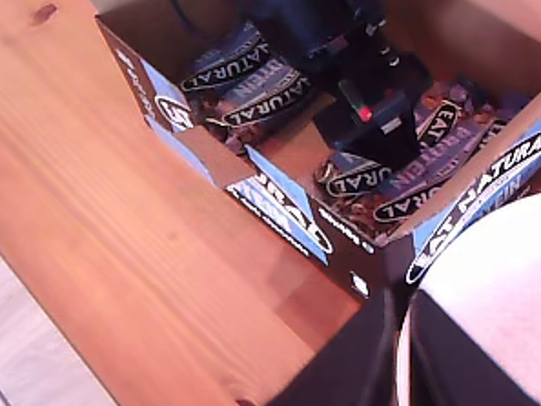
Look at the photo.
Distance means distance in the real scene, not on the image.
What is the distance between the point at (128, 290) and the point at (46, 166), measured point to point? 11.3 centimetres
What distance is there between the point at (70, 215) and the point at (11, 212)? 3.7 centimetres
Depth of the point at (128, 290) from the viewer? 47.3 centimetres
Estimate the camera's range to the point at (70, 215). 51.2 centimetres
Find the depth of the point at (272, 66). 47.1 centimetres
